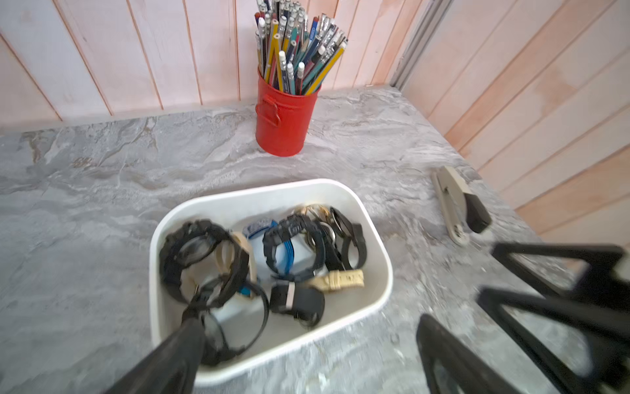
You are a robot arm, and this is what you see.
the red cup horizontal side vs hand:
left
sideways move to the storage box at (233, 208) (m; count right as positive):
-0.09
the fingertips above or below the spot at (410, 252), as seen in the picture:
below
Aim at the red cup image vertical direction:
up
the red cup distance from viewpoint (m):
0.31
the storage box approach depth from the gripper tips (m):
0.17
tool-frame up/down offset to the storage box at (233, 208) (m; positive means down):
0.04
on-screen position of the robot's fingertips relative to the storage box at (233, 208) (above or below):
below
